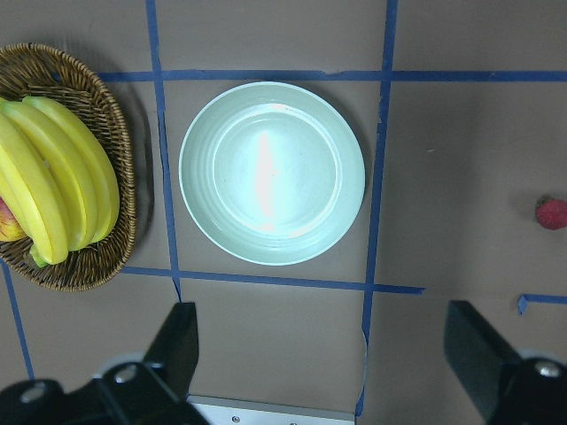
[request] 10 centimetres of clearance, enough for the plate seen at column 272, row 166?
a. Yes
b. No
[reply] b
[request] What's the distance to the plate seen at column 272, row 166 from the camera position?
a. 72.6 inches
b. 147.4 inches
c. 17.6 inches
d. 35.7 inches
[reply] c
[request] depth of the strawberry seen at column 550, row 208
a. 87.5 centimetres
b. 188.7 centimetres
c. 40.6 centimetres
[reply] c
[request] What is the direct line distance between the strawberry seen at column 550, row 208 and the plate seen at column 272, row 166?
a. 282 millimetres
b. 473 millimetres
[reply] a
